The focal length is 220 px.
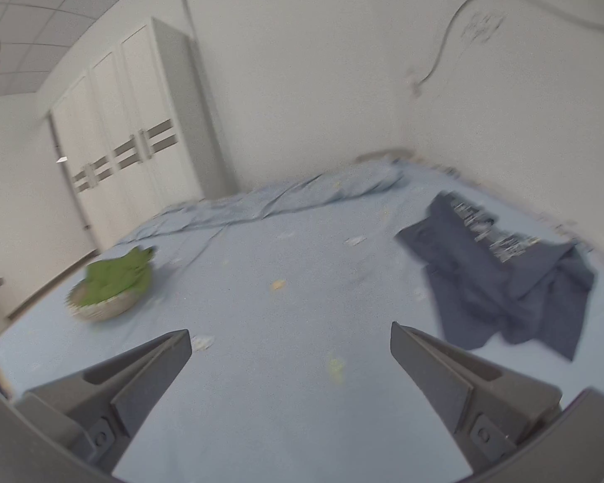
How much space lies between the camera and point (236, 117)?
167.2 centimetres

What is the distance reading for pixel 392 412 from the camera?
204 millimetres

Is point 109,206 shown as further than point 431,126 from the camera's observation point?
Yes

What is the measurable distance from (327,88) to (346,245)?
1.573 metres

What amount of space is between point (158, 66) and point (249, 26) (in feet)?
2.806

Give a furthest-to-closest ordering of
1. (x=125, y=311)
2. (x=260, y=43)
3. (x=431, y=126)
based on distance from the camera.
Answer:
(x=260, y=43) → (x=431, y=126) → (x=125, y=311)

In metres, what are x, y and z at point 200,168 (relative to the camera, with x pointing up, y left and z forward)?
(0.564, 0.784, 1.507)

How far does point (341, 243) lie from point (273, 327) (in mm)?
299

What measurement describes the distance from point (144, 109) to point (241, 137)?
85.4 centimetres

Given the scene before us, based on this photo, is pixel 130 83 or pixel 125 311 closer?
pixel 125 311

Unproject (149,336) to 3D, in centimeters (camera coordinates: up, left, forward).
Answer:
(-20.9, 31.9, 37.5)

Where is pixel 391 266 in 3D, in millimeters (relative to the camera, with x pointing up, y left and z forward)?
(-53, -189, 445)

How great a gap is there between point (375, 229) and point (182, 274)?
1.914 feet

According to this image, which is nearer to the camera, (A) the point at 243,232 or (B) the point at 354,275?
(B) the point at 354,275

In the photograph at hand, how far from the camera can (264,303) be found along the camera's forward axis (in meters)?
0.428

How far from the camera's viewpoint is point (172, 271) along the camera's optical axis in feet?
2.069

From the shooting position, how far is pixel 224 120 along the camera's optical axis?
1.687 m

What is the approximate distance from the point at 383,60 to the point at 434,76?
94.1 centimetres

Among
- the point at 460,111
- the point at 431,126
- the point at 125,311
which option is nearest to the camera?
the point at 125,311

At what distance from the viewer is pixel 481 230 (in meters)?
0.424

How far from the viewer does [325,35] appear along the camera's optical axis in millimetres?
1297

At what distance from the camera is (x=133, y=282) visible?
1.471ft

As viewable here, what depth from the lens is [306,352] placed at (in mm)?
309
